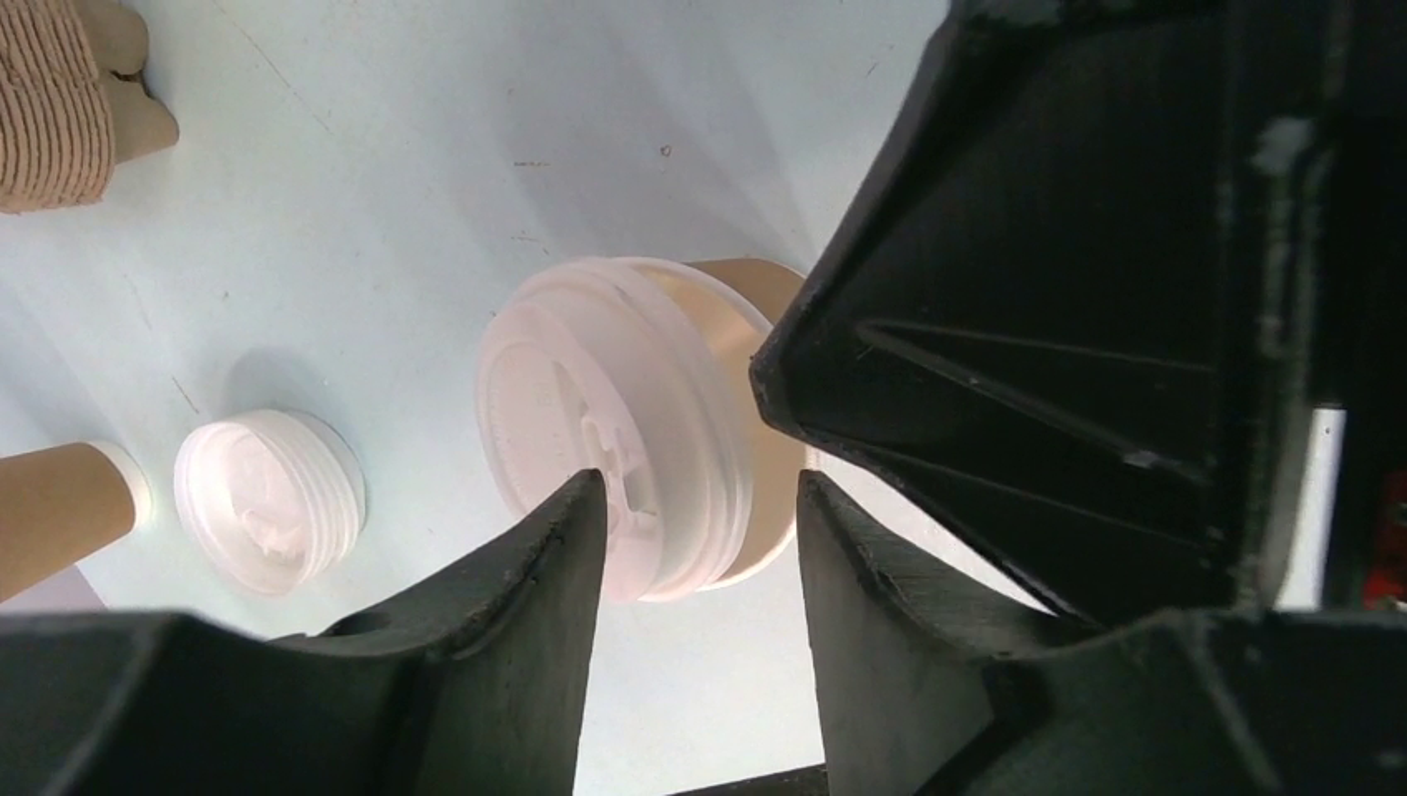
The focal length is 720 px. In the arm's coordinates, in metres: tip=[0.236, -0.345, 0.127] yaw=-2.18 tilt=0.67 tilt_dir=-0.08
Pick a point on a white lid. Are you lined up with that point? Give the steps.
White lid: pixel (271, 490)
Going straight down, the gripper lands at: (706, 478)
Offset right in the image ~ -0.270 m
Offset up in the image ~ -0.088 m
Image right, in the arm's axes = (cos(yaw), sin(yaw)) = (cos(-2.18), sin(-2.18)) = (-0.572, -0.820)
Image up, in the arm's axes = (-sin(yaw), cos(yaw)) = (0.820, -0.572)
Move = offset right * image right + offset up * image up = -0.270 * (-0.572, -0.820) + (-0.088) * (0.820, -0.572) = (0.082, 0.272) m
New position = tip + move = (0.236, -0.345) + (0.082, 0.272) = (0.318, -0.073) m
Length of the move = sqrt(0.082**2 + 0.272**2) = 0.284 m
Lined up (within 0.02 m)? 0.284 >= 0.02, so no
